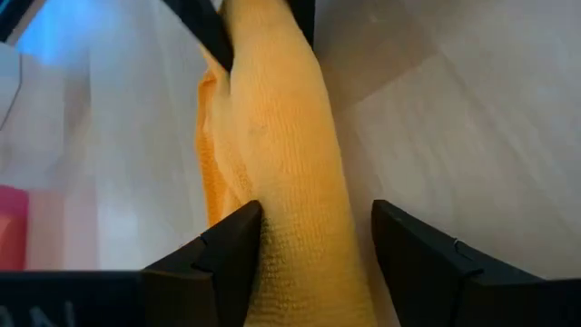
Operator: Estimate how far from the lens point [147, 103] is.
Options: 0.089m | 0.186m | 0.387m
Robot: 0.186m
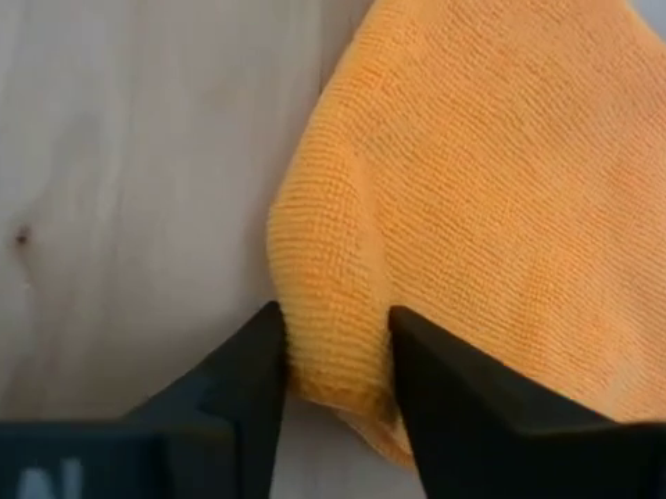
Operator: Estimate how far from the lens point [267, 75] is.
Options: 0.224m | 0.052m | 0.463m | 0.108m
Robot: 0.108m
